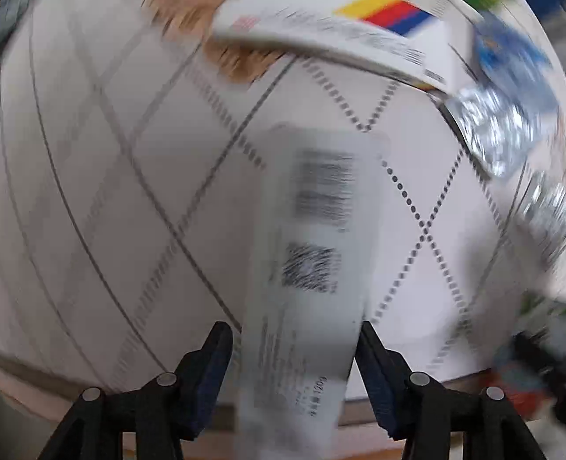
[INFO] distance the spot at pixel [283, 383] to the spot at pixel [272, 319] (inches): 1.0
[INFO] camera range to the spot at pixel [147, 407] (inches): 2.0
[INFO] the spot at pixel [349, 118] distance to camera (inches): 6.9
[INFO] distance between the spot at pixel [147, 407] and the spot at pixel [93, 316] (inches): 6.8
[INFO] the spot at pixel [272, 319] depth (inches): 3.5
